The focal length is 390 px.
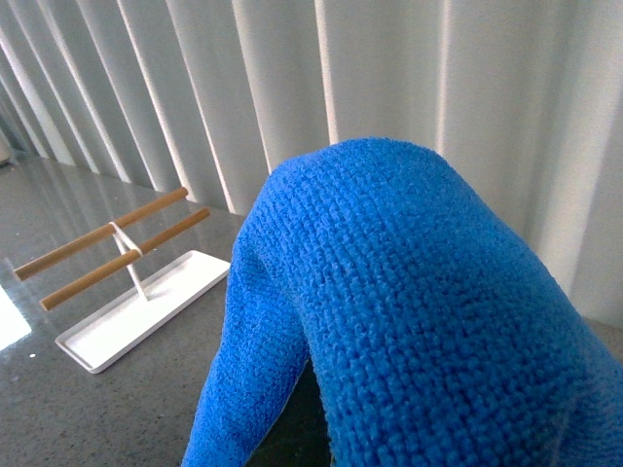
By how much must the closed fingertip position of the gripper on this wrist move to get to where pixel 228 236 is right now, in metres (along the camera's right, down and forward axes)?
(-0.168, -0.025, 0.646)

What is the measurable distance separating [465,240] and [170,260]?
2.257 ft

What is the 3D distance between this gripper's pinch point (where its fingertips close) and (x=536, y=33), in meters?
0.421

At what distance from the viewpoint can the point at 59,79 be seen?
3.150 feet

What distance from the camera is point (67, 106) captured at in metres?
1.019

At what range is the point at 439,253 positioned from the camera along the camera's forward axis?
0.065 m

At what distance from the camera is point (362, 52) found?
18.78 inches

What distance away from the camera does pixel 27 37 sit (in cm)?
92.7

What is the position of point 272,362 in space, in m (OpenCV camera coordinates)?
(-0.010, 0.030, 0.094)

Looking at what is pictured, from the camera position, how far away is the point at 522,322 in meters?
0.061

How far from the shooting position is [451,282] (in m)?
0.063

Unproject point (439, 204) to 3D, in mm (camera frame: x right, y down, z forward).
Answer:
(24, -6, 73)

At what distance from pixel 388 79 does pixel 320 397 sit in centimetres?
49.5

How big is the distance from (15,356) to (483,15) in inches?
27.83

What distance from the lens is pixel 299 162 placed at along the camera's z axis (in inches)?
3.25

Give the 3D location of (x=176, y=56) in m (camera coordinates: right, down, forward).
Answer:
(-0.234, -0.314, 0.667)

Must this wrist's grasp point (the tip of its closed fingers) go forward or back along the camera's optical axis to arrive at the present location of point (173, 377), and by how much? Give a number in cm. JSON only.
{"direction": "forward", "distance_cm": 35.7}

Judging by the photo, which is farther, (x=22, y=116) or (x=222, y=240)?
(x=22, y=116)

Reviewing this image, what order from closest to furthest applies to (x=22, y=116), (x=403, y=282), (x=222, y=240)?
1. (x=403, y=282)
2. (x=222, y=240)
3. (x=22, y=116)

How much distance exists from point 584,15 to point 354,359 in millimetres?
440

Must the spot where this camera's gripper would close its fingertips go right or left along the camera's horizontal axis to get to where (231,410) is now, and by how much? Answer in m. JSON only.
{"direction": "left", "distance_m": 0.029}

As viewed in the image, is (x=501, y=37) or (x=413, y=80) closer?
(x=501, y=37)

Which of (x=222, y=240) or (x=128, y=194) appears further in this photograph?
(x=128, y=194)

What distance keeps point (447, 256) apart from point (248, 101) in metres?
0.634

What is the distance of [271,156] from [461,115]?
316 millimetres

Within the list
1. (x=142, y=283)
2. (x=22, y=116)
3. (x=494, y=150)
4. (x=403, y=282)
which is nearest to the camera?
(x=403, y=282)

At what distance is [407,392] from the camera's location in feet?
0.185
